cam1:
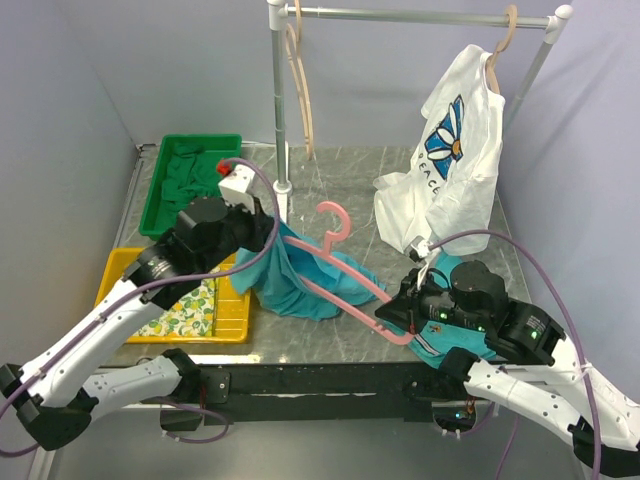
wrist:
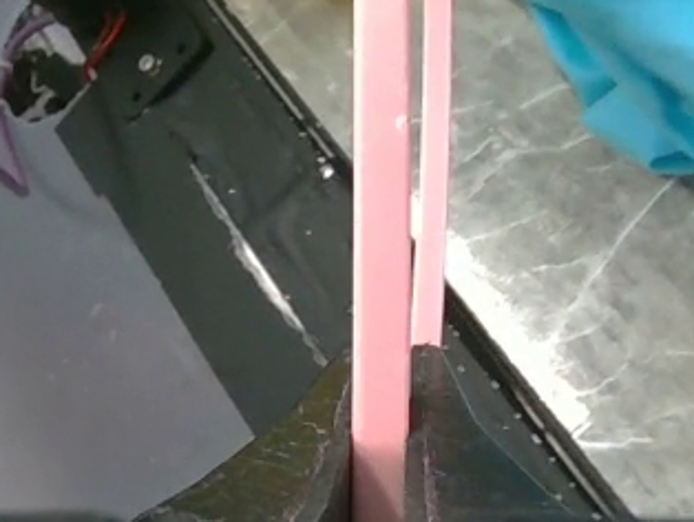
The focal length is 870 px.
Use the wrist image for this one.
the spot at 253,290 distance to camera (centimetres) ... 47
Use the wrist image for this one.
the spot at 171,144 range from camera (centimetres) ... 51
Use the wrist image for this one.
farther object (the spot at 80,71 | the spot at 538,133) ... spot at 80,71
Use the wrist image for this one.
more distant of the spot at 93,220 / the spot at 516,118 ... spot at 93,220
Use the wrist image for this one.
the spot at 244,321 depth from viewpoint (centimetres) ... 47
